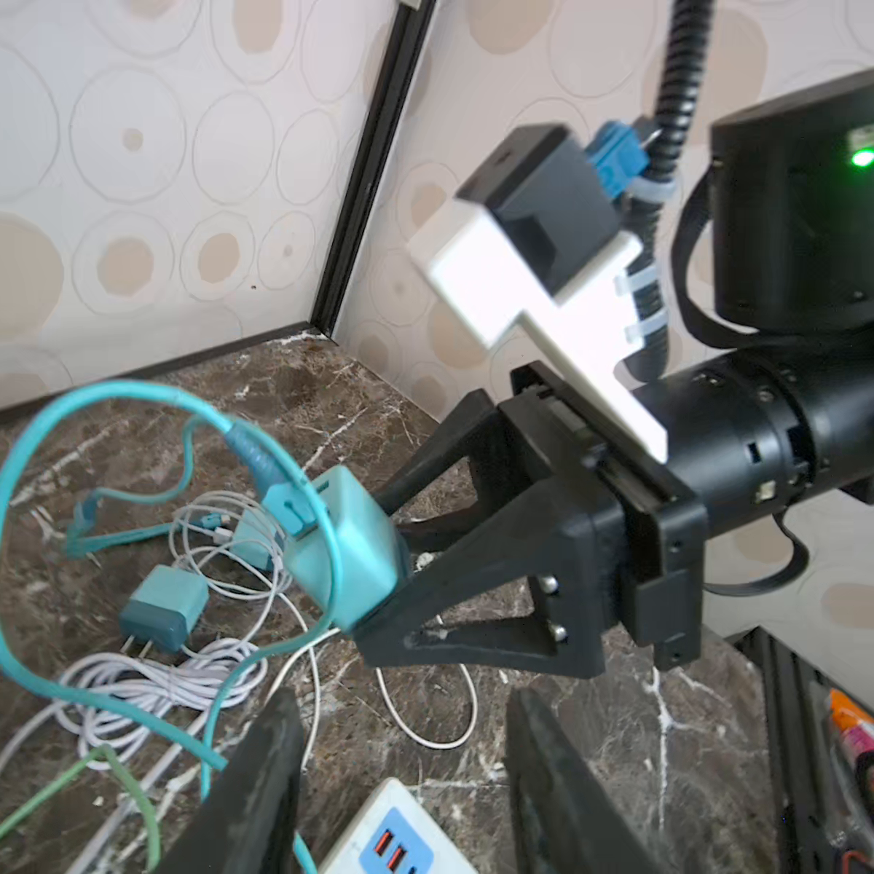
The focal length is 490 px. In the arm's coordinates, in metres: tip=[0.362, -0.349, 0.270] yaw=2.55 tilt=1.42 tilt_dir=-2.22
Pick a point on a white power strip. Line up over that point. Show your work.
White power strip: pixel (393, 839)
Spot straight below the gripper: below the image
Offset right in the image ~ 0.081 m
Offset up in the image ~ 0.052 m
Image right, in the arm's axes = (cos(yaw), sin(yaw)) = (cos(2.55), sin(2.55)) = (-0.830, 0.558)
Image up, in the arm's axes = (-sin(yaw), cos(yaw)) = (-0.558, -0.830)
Move = offset right * image right + offset up * image up = 0.081 * (-0.830, 0.558) + 0.052 * (-0.558, -0.830) = (-0.096, 0.002) m
Goal = tip + move = (0.362, -0.349) + (-0.096, 0.002) = (0.266, -0.347) m
Length of the move = sqrt((-0.096)**2 + 0.002**2) = 0.096 m
Lined up before the move (within 0.02 m)? 0.096 >= 0.02, so no
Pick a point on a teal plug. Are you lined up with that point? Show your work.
Teal plug: pixel (374, 553)
Spot straight below the gripper: below the image
Offset right in the image ~ -0.001 m
Offset up in the image ~ 0.056 m
Image right, in the arm's axes = (cos(yaw), sin(yaw)) = (cos(2.55), sin(2.55)) = (-0.830, 0.558)
Image up, in the arm's axes = (-sin(yaw), cos(yaw)) = (-0.558, -0.830)
Move = offset right * image right + offset up * image up = -0.001 * (-0.830, 0.558) + 0.056 * (-0.558, -0.830) = (-0.030, -0.047) m
Goal = tip + move = (0.362, -0.349) + (-0.030, -0.047) = (0.332, -0.396) m
Length of the move = sqrt((-0.030)**2 + (-0.047)**2) = 0.056 m
Lined up (within 0.02 m)? 0.056 >= 0.02, so no
